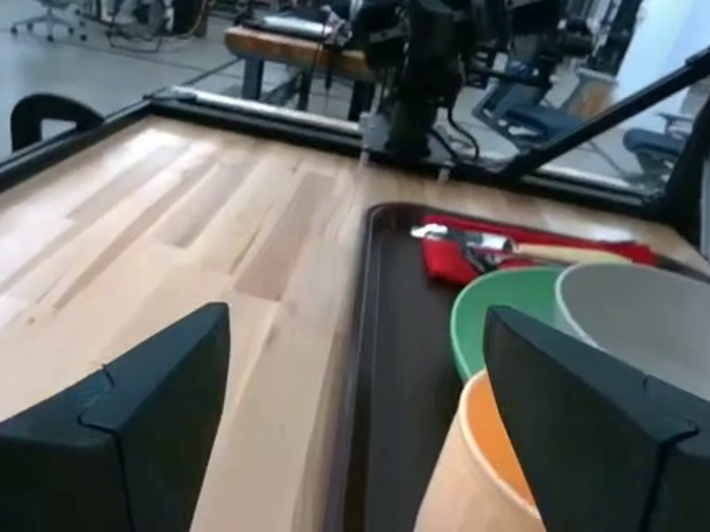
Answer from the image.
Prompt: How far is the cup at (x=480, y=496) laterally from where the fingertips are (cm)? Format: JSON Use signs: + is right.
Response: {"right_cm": 4.4}

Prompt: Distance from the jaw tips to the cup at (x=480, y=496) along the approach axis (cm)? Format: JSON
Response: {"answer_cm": 4.0}

